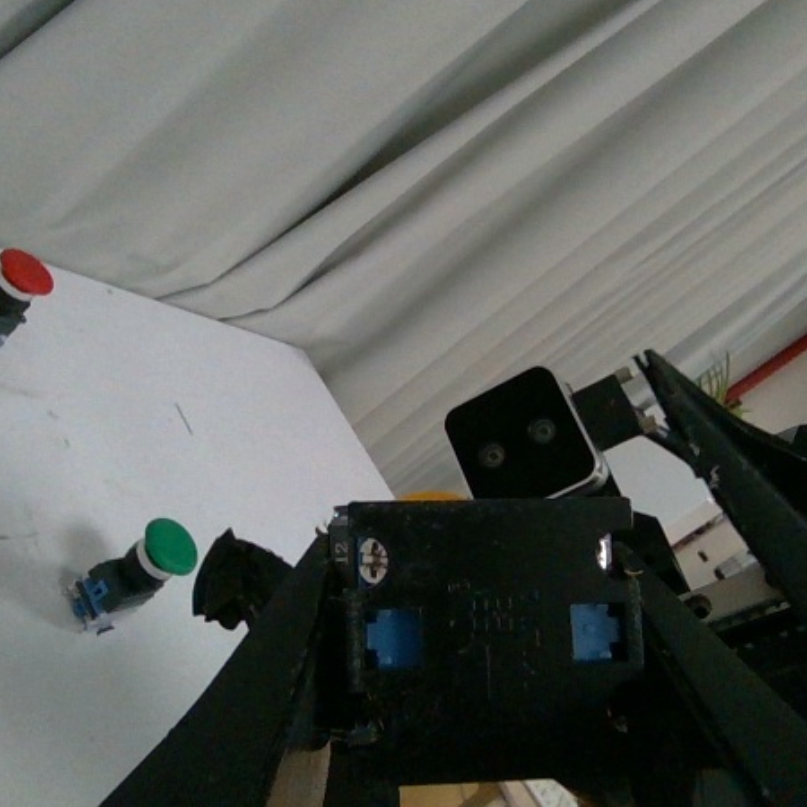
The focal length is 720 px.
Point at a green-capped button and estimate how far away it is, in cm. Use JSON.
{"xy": [169, 542], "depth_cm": 42.6}
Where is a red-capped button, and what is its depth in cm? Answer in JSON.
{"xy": [26, 273], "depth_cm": 46.8}
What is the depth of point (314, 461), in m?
0.849
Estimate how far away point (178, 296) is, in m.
0.764
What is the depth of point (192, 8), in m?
0.463
